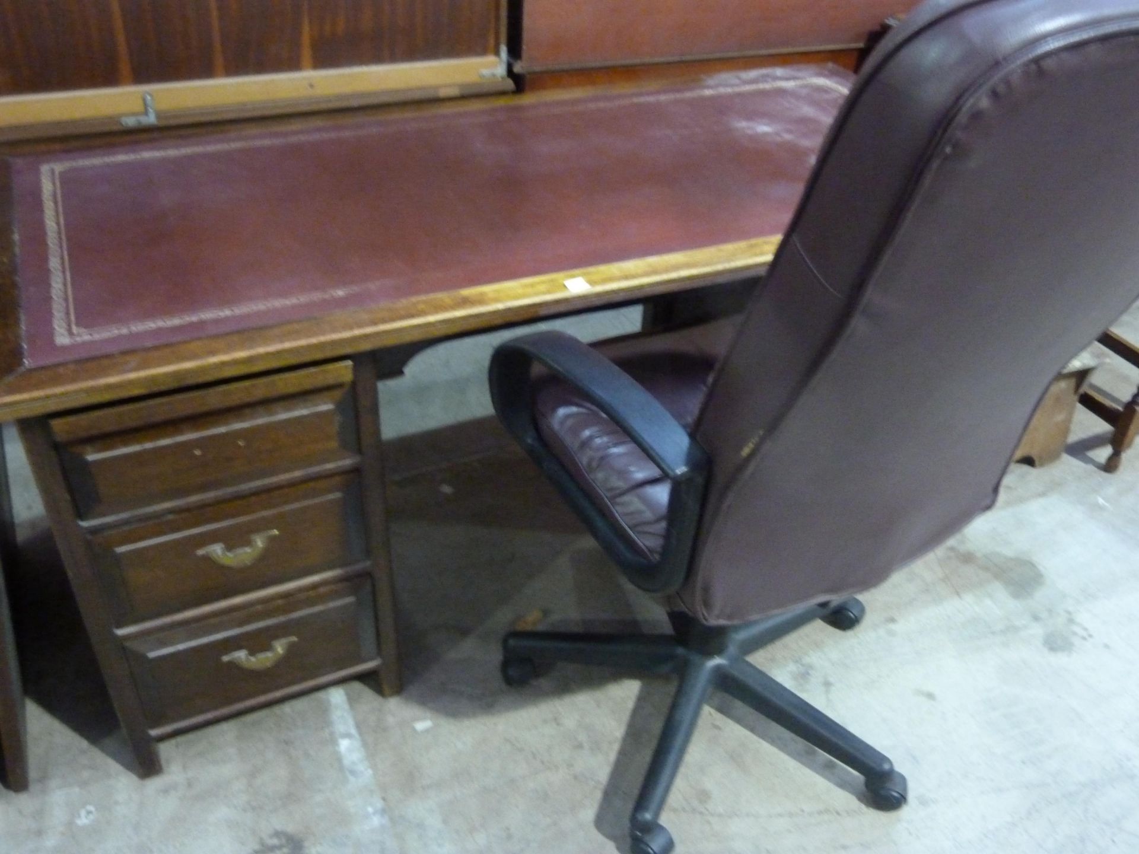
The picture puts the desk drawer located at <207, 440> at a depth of 2.07 m.
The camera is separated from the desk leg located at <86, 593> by 2.14 m.
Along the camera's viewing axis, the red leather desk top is 2.30 m out.
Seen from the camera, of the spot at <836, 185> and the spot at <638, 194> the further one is the spot at <638, 194>.
